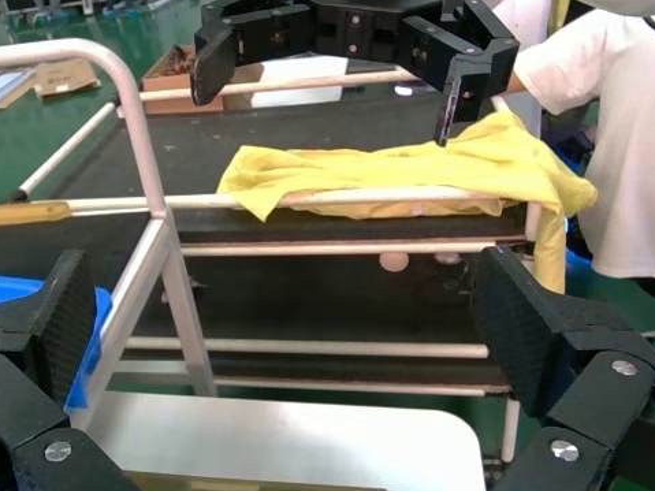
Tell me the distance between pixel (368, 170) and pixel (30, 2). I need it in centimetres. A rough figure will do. 633 centimetres.
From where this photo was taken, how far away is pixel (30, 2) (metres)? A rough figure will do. 6.00 metres.
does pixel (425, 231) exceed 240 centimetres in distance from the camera No.
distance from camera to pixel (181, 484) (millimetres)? 662 millimetres.
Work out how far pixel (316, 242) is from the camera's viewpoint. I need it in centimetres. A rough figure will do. 114 centimetres.
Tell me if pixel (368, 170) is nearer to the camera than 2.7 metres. Yes.
